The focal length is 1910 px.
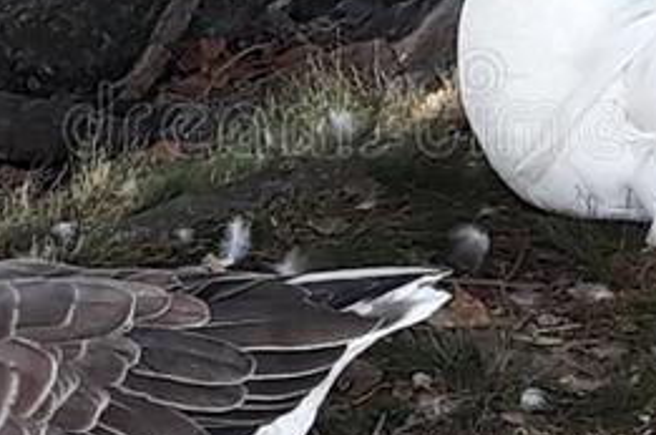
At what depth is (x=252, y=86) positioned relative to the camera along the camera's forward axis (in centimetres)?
707

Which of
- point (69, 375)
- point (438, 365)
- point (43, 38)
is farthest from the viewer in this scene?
point (43, 38)

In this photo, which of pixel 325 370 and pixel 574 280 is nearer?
pixel 325 370

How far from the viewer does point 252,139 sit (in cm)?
562

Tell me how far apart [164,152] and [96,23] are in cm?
133

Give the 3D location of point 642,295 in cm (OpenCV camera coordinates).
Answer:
(73, 18, 446)

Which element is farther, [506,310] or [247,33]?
[247,33]

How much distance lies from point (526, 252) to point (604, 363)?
0.55 m

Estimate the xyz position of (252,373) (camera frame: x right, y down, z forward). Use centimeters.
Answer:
(-14, 30, 370)

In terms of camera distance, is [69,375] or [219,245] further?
[219,245]

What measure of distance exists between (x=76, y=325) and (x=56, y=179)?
275 centimetres

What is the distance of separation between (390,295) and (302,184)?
1213 mm

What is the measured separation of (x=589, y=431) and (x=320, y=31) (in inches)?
150

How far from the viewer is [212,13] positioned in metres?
7.43

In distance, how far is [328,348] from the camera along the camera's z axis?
3.74 m

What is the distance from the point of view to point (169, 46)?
723 cm

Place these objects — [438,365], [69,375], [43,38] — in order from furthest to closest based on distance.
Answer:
[43,38]
[438,365]
[69,375]

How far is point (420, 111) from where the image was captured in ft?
18.5

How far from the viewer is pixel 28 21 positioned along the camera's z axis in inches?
285

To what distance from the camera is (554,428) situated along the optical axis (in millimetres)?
4019

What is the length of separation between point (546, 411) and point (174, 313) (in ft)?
2.84

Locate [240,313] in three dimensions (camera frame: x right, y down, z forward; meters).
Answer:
(-0.17, 0.19, 3.81)

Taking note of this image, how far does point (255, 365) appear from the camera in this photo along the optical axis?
3707mm
